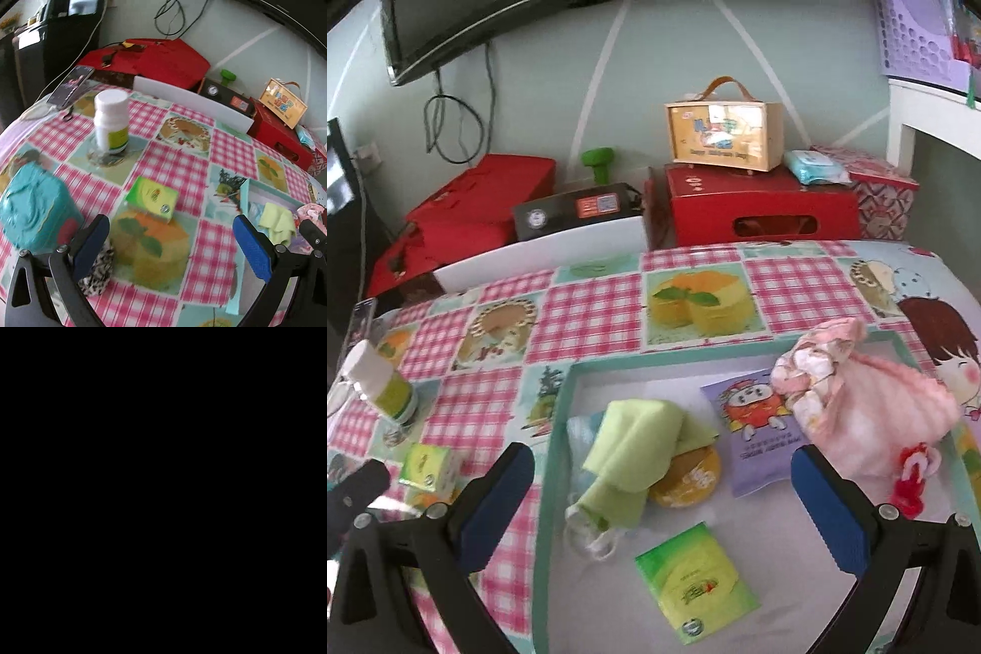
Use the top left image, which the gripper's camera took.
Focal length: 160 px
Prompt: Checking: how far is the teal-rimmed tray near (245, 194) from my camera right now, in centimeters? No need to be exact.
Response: I'd estimate 24 centimeters.

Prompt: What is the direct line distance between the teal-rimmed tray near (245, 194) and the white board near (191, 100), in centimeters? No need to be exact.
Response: Close to 33 centimeters.

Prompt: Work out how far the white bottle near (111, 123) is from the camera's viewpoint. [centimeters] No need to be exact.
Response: Maybe 22 centimeters.

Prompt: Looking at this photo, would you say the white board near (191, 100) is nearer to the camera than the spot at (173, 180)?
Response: No.

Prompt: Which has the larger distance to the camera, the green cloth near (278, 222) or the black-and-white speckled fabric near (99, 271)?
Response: The green cloth, it's more distant.

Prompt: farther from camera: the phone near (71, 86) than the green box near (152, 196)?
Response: Yes.

